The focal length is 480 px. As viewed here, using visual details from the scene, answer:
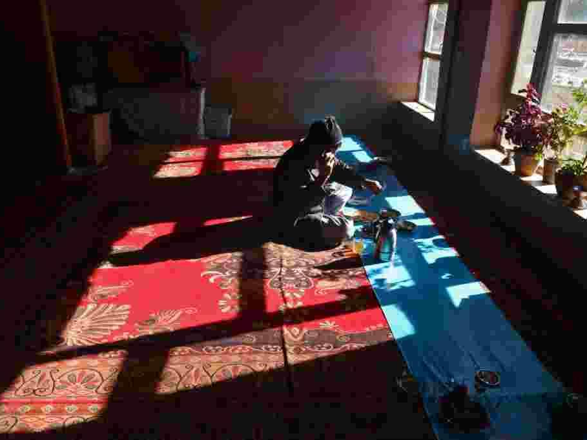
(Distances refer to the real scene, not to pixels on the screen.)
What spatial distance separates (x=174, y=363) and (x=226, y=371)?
1.01ft

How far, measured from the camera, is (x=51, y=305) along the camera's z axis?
3242 millimetres

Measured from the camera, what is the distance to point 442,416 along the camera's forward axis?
90.9 inches

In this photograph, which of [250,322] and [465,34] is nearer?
[250,322]

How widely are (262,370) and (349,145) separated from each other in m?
5.13

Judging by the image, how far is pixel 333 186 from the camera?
4.31m

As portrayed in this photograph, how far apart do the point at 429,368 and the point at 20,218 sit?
153 inches

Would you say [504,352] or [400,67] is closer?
[504,352]

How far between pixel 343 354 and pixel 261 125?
20.0 ft

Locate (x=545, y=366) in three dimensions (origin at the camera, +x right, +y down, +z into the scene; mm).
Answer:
(1420, 822, 2670)

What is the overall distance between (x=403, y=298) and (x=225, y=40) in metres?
5.98

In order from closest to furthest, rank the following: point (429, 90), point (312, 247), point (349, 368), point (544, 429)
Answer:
point (544, 429) → point (349, 368) → point (312, 247) → point (429, 90)

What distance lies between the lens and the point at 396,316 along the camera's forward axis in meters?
3.10

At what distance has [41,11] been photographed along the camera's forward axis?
540 cm

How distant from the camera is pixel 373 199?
502 cm

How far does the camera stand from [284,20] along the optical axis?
7.83 m

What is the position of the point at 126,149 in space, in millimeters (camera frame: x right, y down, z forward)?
(-2387, -1010, 6918)

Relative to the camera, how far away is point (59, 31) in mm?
7438

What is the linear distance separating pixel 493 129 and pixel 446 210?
1.31m

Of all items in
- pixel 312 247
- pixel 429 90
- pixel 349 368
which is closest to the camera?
pixel 349 368

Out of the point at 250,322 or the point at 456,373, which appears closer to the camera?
the point at 456,373

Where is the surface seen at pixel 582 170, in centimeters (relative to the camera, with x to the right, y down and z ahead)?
(233, -40, 383)

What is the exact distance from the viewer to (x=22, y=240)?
13.5ft
